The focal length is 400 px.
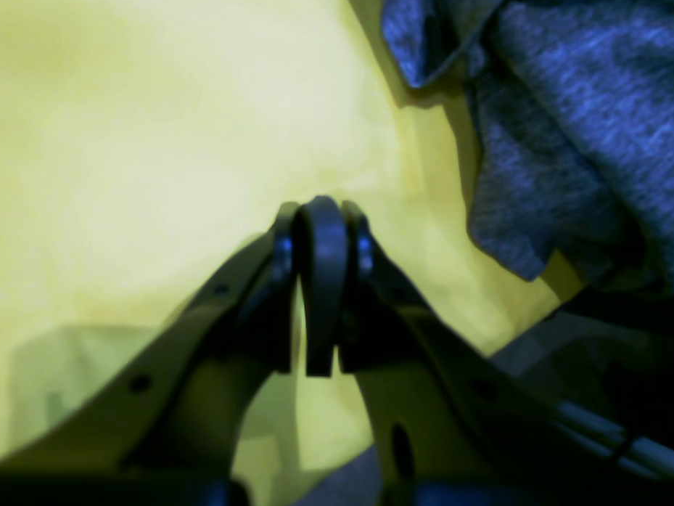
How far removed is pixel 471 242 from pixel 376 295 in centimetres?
10.0

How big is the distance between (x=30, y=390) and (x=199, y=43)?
118 millimetres

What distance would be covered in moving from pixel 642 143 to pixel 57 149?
7.02 inches

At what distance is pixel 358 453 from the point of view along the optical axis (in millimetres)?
159

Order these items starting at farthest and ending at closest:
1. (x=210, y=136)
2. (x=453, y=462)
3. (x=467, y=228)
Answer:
1. (x=467, y=228)
2. (x=210, y=136)
3. (x=453, y=462)

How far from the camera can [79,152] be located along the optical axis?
11.3 centimetres

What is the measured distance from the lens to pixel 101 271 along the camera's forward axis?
0.117 metres

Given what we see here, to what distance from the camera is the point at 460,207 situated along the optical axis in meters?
0.168

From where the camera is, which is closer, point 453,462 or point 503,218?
point 453,462

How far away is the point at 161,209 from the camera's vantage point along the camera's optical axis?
122 millimetres

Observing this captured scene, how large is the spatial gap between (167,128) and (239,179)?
2.7cm

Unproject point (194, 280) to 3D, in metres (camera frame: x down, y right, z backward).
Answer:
(0.009, -0.047, -0.128)

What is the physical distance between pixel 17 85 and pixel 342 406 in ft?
0.488

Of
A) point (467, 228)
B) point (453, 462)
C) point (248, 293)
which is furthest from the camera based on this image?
point (467, 228)

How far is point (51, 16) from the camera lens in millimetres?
108

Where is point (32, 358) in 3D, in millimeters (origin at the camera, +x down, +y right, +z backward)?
(31, -90, -112)

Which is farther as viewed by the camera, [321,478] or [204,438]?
[321,478]

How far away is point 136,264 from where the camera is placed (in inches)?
4.77

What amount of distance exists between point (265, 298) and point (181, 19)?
9.5cm

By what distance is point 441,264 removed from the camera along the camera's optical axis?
0.167m

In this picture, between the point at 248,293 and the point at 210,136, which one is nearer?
the point at 248,293

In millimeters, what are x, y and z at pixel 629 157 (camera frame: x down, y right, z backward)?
(-30, 93, -128)

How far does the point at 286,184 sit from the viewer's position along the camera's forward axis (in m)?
0.137
